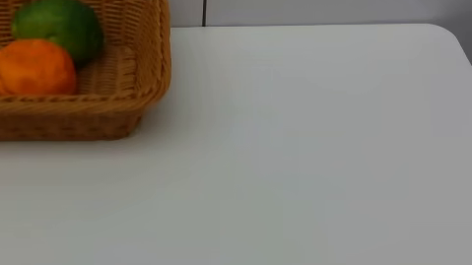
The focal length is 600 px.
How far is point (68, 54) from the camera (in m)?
0.585
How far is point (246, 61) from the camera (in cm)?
64.9
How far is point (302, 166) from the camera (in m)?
0.540
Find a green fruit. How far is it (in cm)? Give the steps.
Location: (63, 21)
Edges: (21, 7), (102, 43)
Span in pixels = sqrt((102 - 21)^2 + (43 - 7)^2) = 89 px
True span: about 8.6 cm
Depth = focal length * true span / span in pixels = 600 * 8.6 / 89 = 58.0 cm
